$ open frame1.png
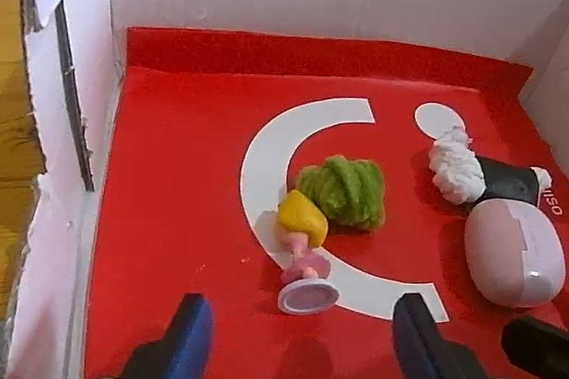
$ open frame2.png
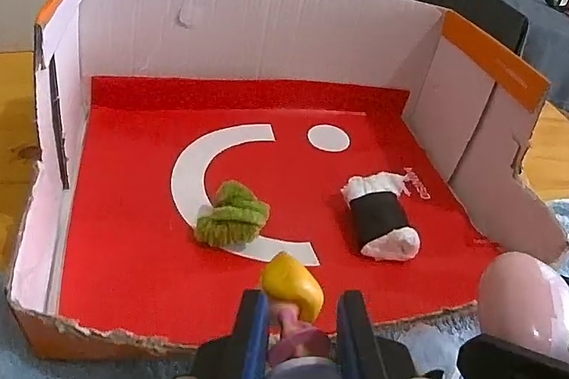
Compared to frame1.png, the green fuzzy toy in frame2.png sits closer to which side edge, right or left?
left
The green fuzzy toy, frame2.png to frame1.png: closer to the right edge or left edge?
right edge
